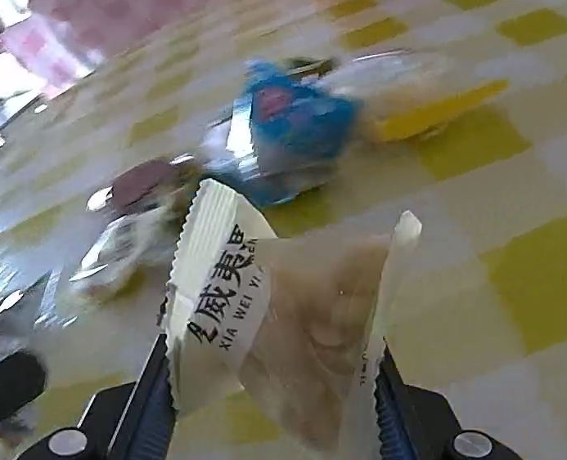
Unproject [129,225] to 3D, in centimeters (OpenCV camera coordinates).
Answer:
(-8.8, -0.3, 27.8)

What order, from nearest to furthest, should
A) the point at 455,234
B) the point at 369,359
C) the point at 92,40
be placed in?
the point at 369,359 < the point at 455,234 < the point at 92,40

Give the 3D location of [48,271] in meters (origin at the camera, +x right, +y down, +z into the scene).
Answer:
(-0.170, 0.031, 0.337)

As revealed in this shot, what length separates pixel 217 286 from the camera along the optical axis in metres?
0.10

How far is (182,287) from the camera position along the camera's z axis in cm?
10.5

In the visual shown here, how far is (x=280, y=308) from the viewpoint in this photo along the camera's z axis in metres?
0.11

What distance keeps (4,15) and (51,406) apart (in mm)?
3218

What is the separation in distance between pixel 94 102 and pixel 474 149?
575 millimetres

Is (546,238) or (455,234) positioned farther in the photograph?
(455,234)

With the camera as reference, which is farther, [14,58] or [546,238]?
[14,58]

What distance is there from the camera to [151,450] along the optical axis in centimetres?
8.4

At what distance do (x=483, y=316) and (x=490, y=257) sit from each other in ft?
0.10

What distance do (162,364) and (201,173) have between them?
0.22 metres

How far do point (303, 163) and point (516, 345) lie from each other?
14.4cm

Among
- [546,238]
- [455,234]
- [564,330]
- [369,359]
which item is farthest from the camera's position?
[455,234]

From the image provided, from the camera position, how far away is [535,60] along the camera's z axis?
0.964ft

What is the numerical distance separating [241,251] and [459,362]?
0.329 ft

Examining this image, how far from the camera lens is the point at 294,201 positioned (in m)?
0.28

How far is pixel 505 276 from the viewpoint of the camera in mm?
184

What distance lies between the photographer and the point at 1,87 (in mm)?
3482

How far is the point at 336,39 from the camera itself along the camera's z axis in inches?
18.04

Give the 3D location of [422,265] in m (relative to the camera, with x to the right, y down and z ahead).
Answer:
(0.059, 0.015, 0.207)
